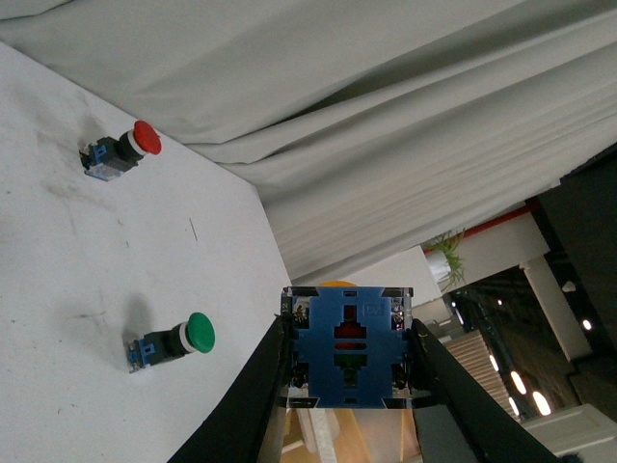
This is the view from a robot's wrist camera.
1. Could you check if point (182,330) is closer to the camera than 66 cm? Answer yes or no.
yes
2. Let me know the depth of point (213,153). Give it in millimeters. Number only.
692
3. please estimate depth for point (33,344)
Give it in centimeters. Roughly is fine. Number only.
27
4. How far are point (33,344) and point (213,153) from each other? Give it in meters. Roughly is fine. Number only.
0.48
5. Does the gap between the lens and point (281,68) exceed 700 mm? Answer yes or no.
no
